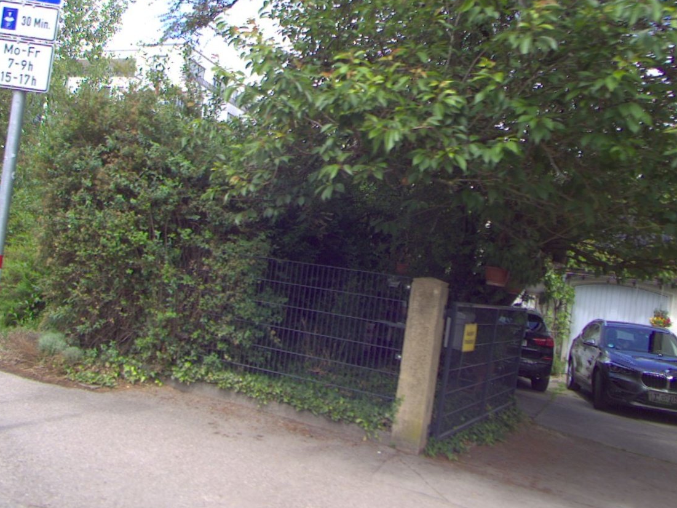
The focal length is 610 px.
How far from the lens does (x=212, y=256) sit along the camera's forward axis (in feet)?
19.6

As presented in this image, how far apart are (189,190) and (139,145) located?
69 cm

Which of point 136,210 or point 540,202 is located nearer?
point 540,202

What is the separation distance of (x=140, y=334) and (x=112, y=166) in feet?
5.36

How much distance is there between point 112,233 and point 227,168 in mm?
1269

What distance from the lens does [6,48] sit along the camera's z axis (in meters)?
3.84

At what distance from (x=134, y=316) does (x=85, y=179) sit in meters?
1.39

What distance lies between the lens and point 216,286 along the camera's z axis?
5994mm

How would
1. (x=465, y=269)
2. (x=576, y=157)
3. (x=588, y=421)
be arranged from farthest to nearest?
1. (x=588, y=421)
2. (x=465, y=269)
3. (x=576, y=157)

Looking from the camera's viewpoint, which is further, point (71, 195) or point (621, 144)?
point (71, 195)

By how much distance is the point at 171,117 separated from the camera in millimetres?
5831

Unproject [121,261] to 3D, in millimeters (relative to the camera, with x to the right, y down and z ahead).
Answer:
(-2147, 71, 5844)

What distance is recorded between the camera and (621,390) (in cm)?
1065

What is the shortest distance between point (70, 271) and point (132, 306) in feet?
2.34

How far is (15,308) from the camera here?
7.07m

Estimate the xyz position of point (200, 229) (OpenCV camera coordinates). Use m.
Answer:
(-1.43, -0.24, 6.14)

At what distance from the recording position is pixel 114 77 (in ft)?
19.0

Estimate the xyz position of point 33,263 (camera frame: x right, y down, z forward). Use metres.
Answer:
(-3.40, 0.10, 6.53)

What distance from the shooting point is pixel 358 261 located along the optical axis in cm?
945

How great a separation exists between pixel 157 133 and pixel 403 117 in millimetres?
2964

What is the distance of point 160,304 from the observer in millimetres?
5932

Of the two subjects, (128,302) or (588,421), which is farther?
(588,421)

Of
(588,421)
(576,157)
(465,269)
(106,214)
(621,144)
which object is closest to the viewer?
(621,144)
